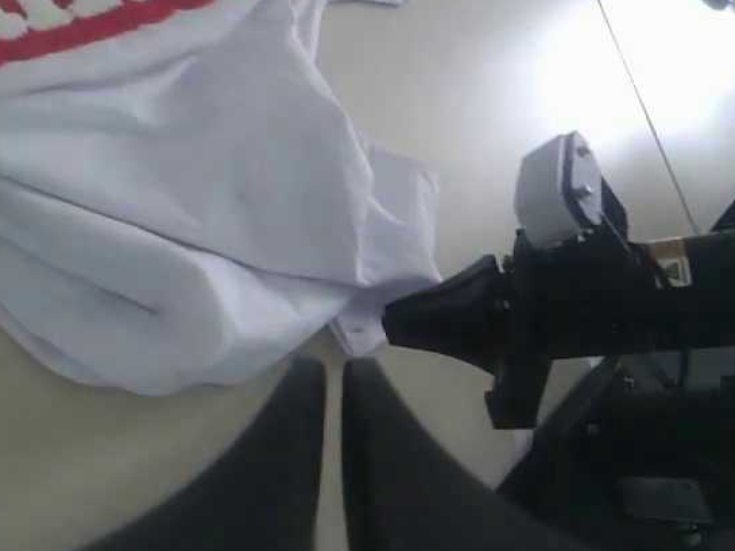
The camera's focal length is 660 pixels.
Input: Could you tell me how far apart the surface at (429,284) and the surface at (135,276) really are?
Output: 19.5 centimeters
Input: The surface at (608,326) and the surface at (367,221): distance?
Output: 16.5 centimeters
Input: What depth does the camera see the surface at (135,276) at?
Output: 31.9 centimeters
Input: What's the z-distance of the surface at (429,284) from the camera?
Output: 44.1 centimeters
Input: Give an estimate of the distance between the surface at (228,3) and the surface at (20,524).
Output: 28.8 centimeters
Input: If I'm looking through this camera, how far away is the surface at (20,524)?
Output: 28.5 centimeters
